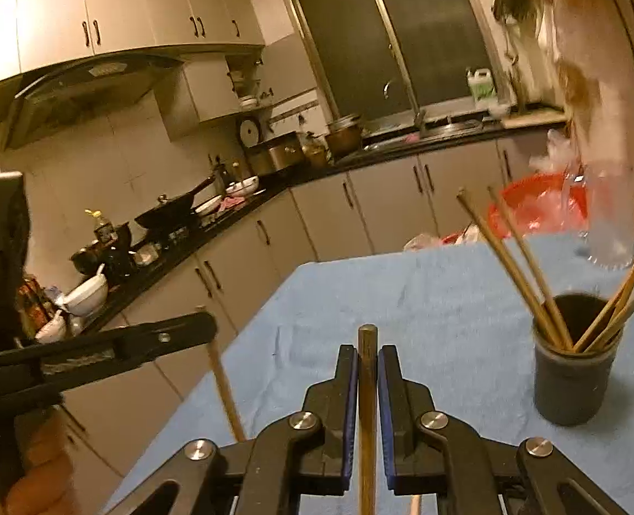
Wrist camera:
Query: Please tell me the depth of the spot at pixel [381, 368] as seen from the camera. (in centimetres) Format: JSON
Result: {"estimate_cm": 11.3}
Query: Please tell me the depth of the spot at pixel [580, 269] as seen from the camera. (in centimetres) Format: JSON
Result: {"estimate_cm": 39.0}
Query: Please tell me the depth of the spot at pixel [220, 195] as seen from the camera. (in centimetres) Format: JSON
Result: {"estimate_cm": 179.8}
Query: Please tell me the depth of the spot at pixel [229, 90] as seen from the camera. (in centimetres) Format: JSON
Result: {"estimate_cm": 181.8}
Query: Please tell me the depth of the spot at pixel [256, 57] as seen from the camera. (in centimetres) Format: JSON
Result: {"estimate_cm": 204.8}
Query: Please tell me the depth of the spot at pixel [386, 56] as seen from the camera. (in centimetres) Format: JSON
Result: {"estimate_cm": 182.5}
